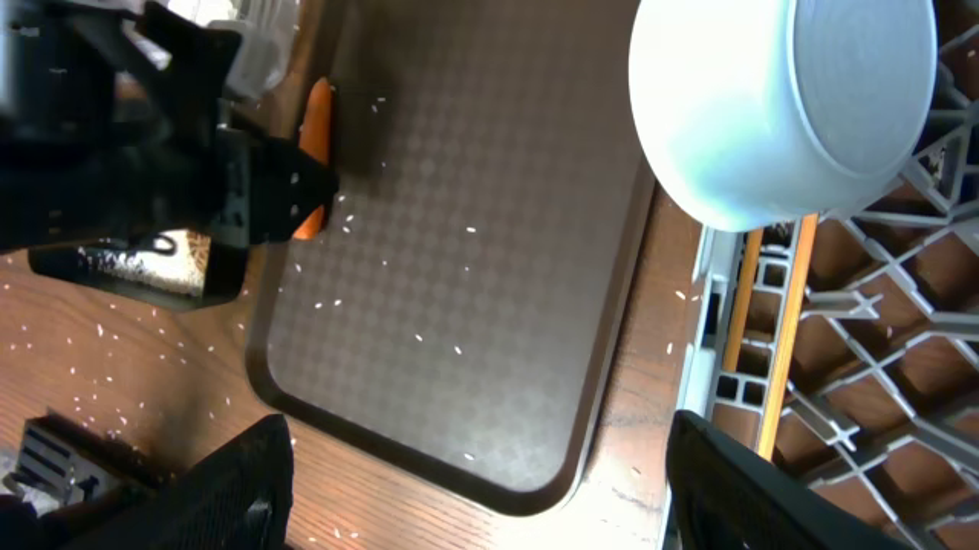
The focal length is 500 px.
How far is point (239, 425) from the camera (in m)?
0.439
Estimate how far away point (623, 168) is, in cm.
32.4
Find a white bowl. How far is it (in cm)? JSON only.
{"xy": [783, 84], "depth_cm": 15.1}
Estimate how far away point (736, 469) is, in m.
0.072
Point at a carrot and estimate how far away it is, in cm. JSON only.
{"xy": [314, 138], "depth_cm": 40.4}
